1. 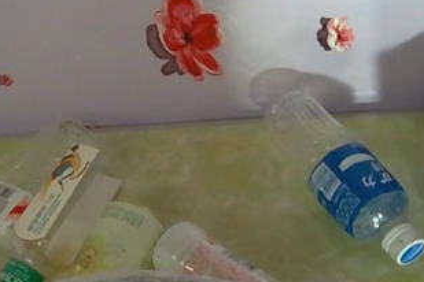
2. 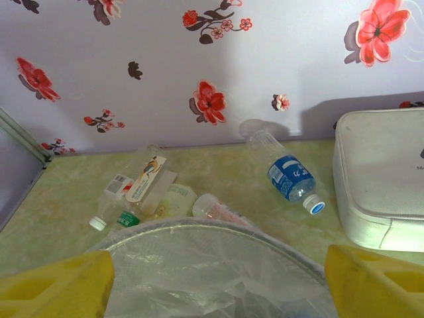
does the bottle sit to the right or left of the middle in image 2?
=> Right.
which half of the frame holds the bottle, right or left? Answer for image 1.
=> Right.
